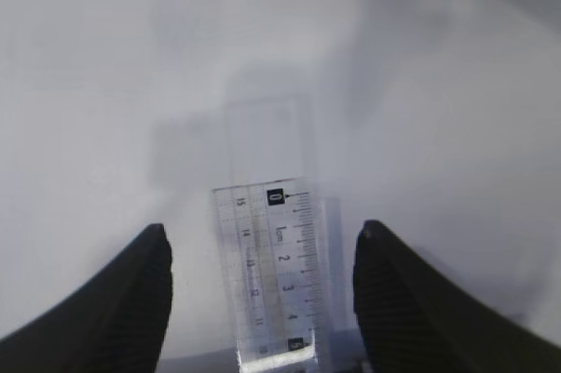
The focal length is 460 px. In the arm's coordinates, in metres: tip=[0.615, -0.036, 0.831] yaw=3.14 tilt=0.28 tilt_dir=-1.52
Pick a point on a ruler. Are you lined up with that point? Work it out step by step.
Ruler: pixel (266, 219)
Where the gripper would land: (259, 210)
Offset right in the image ≈ 0.002 m
Offset up in the image ≈ -0.003 m
Image right, in the arm's axes = (cos(yaw), sin(yaw)) = (cos(3.14), sin(3.14)) = (-1.000, 0.002)
Image up, in the arm's axes = (-sin(yaw), cos(yaw)) = (-0.002, -1.000)
Move = offset right · image right + offset up · image up = 0.002 · (-1.000, 0.002) + (-0.003) · (-0.002, -1.000) = (-0.002, 0.003) m
New position = tip + move = (0.615, -0.036) + (-0.002, 0.003) = (0.613, -0.033) m
Length of the move = √((-0.002)² + 0.003²) = 0.004 m
Lined up (within 0.02 m)? 0.004 < 0.02, so yes
